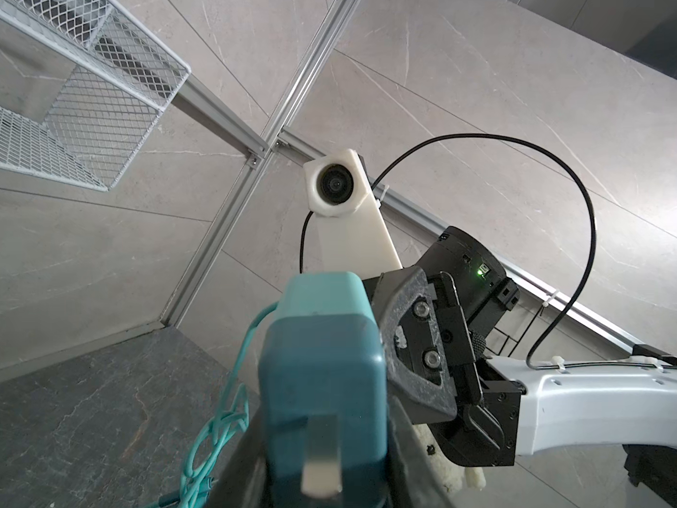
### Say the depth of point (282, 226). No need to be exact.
I'd say 0.73 m.

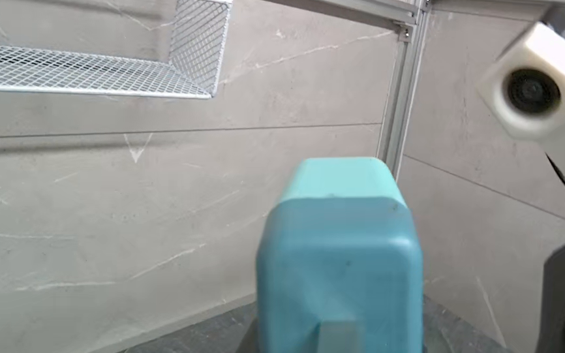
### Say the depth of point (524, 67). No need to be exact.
I'd say 0.15 m.

